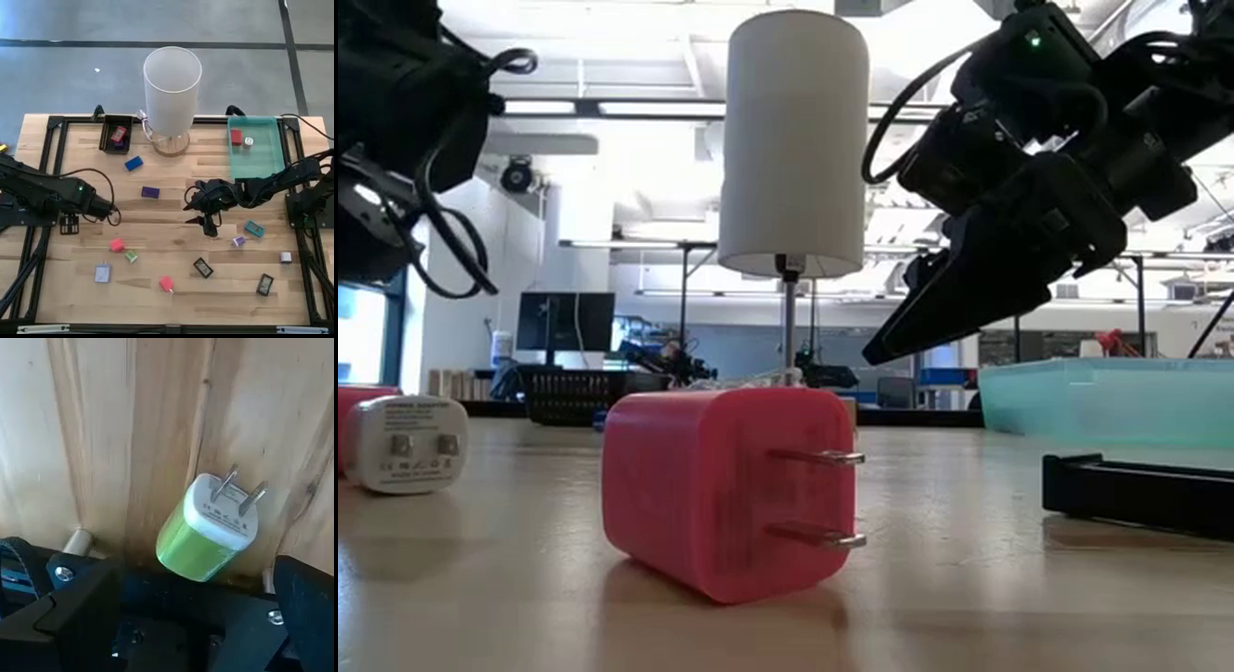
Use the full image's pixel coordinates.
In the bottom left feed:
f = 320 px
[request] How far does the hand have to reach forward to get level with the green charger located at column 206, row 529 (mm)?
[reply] 12 millimetres more.
